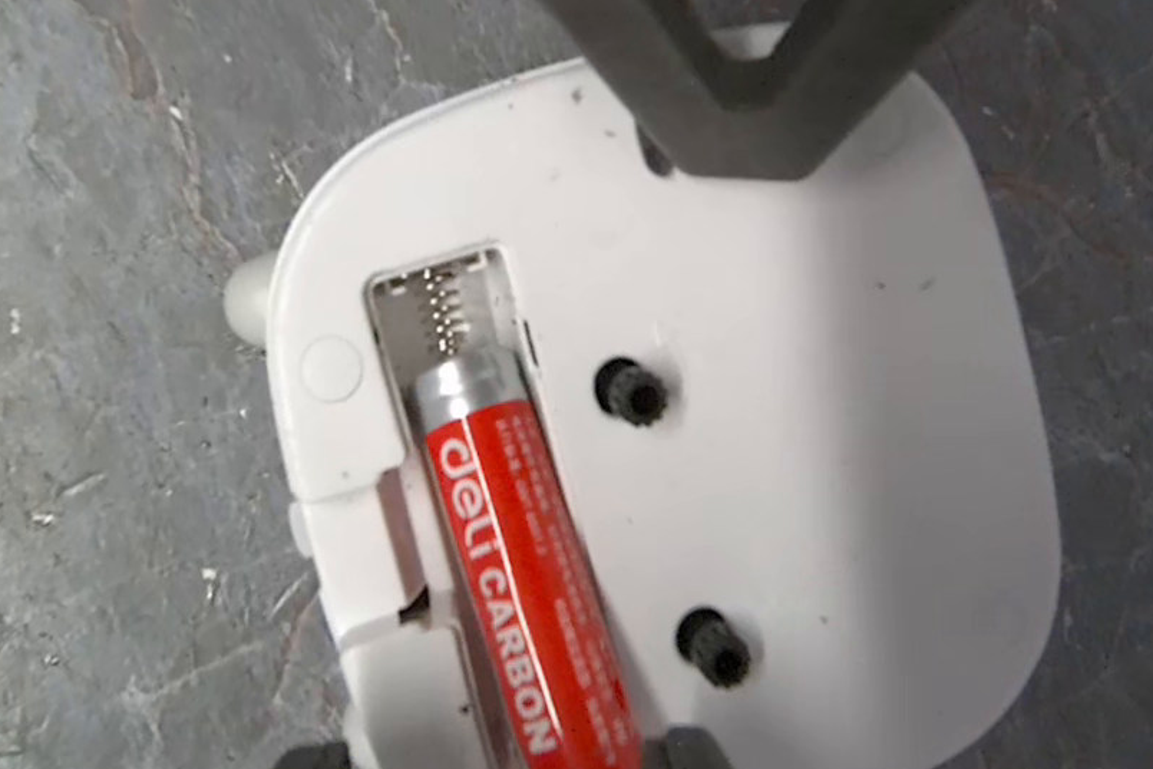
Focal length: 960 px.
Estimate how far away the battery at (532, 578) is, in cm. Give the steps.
Actual size ≈ 1.4 cm
Edge pixels: (469, 597), (589, 563)
Size in the image = √((589 − 469)² + (597 − 563)²) = 125 px
Depth = focal length × actual size / size in the image = 960 × 1.4 / 125 = 10.8 cm
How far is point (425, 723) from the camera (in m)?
0.106
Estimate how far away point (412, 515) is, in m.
0.109
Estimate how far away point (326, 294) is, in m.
0.109
